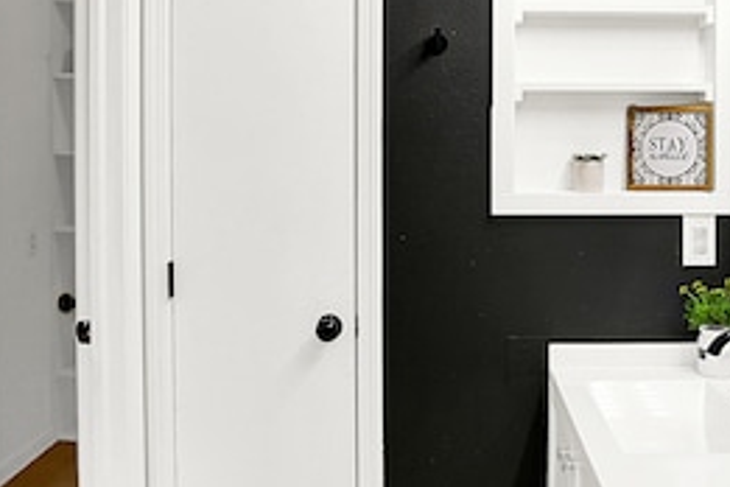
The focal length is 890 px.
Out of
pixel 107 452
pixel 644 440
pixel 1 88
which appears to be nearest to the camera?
pixel 644 440

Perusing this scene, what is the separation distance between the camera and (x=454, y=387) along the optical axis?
2.45 m

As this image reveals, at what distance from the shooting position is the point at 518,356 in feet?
7.94

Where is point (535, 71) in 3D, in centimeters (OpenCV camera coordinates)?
(46, -46, 233)

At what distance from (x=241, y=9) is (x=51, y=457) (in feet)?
8.66

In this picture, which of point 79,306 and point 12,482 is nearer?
point 79,306

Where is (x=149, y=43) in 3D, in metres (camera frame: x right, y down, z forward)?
(-0.55, -0.53, 2.35)

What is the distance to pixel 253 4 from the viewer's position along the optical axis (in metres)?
2.36

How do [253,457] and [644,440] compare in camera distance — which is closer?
[644,440]

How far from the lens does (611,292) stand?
2380mm

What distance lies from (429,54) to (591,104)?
461 mm

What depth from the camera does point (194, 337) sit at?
8.13 feet

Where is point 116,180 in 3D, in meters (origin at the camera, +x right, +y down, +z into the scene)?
(-0.62, -0.17, 2.33)

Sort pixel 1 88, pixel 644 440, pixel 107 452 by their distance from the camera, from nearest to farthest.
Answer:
pixel 644 440 < pixel 107 452 < pixel 1 88

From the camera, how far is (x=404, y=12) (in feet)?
7.65

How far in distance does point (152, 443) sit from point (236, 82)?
3.21 feet

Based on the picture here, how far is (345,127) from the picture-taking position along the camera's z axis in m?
2.37

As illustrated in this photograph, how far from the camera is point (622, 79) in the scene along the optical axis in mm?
2308

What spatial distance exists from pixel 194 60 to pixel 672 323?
1470 mm

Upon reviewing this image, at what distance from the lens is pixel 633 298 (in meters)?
2.38

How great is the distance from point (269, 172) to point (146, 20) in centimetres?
50

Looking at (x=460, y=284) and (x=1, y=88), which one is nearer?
(x=460, y=284)

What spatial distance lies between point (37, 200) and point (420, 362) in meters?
2.21
